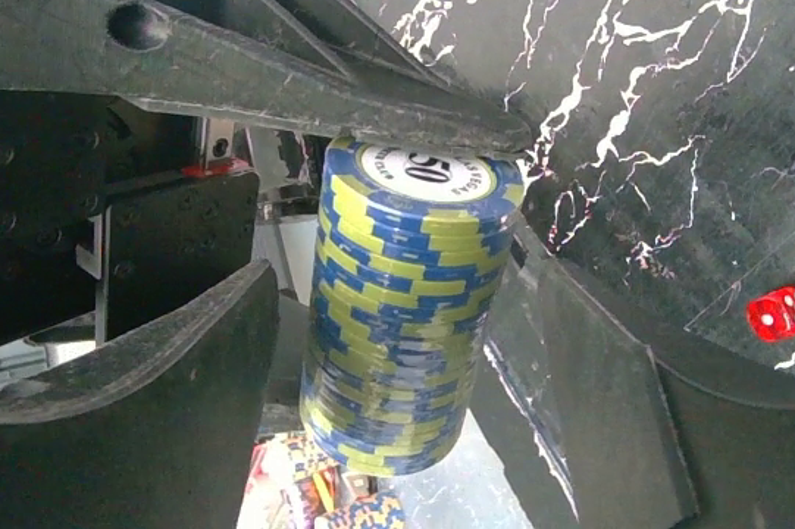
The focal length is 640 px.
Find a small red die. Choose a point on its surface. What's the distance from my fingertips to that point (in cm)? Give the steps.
Where the fingertips would meet: at (410, 266), depth: about 14.9 cm
Small red die: at (778, 313), depth: about 25.1 cm
Forward = object depth - fingertip depth = 25.1 - 14.9 = 10.2 cm
Right of the fingertips: about 14.4 cm
Down from the fingertips: about 3.2 cm
Straight-line distance = sqrt(forward^2 + right^2 + down^2) = sqrt(10.2^2 + 14.4^2 + 3.2^2) = 17.9 cm
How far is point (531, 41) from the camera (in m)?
0.37
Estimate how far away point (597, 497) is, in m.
0.10
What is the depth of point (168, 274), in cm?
17.3
